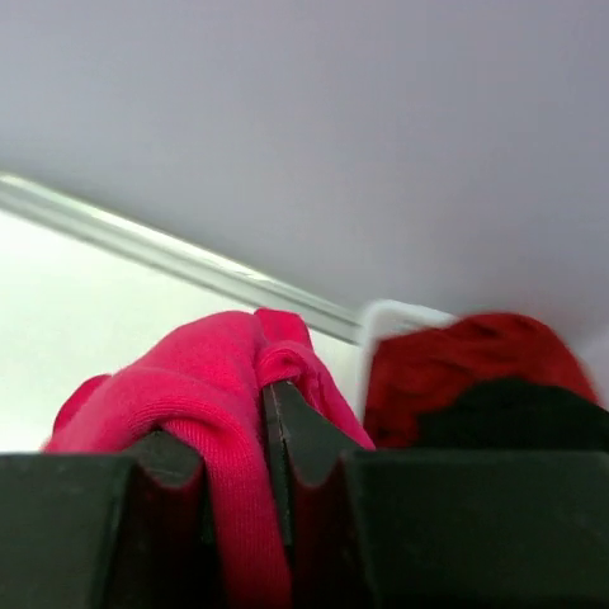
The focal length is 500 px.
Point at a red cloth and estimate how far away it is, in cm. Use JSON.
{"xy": [424, 368], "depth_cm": 59.2}
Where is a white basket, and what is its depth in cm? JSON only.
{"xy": [387, 317], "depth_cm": 60.9}
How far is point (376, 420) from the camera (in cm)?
56.9
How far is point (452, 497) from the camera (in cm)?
3.1
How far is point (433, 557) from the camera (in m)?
0.029
